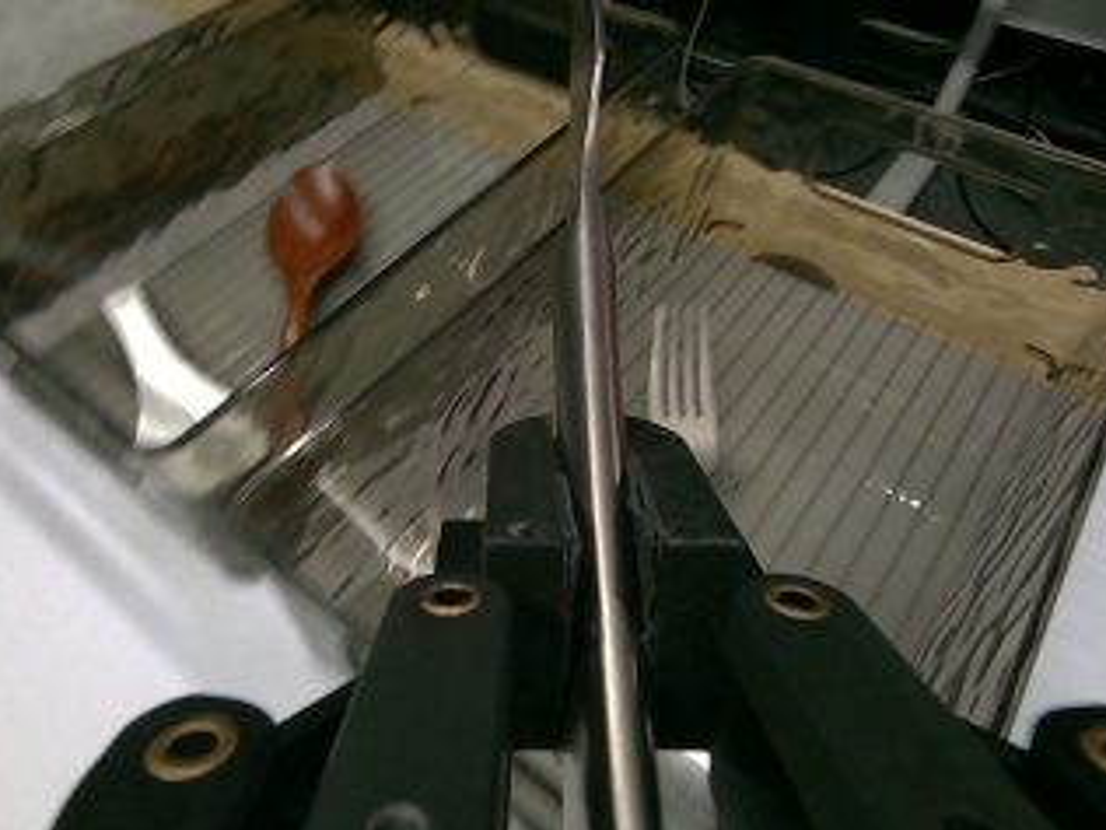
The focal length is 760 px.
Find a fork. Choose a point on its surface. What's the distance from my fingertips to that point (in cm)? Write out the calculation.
Where the fingertips would meet: pixel (563, 464), depth ≈ 11.2 cm
Fork: pixel (684, 386), depth ≈ 28.6 cm
Forward = object depth − fingertip depth = 28.6 − 11.2 = 17.4 cm
Right of the fingertips ≈ 5.9 cm
Down from the fingertips ≈ -1.9 cm
Total distance = √(forward² + right² + down²) = √(17.4² + 5.9² + (-1.9)²) = 18.5 cm
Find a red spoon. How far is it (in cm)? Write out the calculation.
Location: (309, 232)
Opposite edges: (267, 253), (355, 253)
Apparent span = 355 − 267 = 88 px
Physical span ≈ 3.7 cm
Distance = focal length × physical span / apparent span = 760 × 3.7 / 88 = 32.0 cm
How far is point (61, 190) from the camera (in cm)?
30.4
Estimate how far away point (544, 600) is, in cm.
7.5
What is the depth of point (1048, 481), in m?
0.20
